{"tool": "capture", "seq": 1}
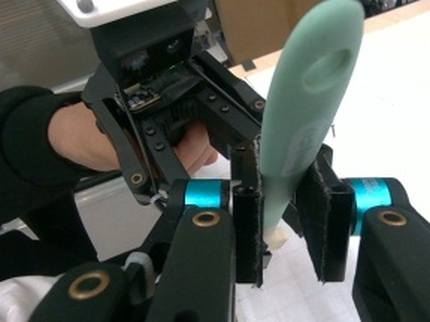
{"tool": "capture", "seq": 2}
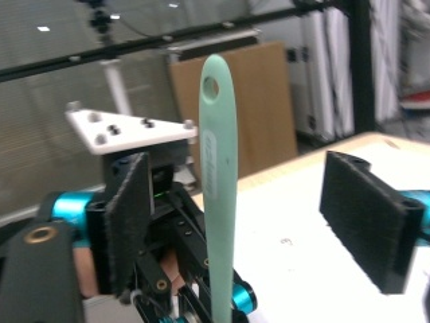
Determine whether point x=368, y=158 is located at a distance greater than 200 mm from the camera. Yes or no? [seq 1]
Yes
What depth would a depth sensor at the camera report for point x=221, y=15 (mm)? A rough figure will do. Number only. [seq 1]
1746
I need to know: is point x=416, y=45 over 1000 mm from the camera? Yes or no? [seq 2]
Yes
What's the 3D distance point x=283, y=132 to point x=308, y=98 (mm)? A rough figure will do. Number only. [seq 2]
391
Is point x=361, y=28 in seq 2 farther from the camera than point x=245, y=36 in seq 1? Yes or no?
No
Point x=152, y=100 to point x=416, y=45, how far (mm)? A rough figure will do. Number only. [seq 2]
2396
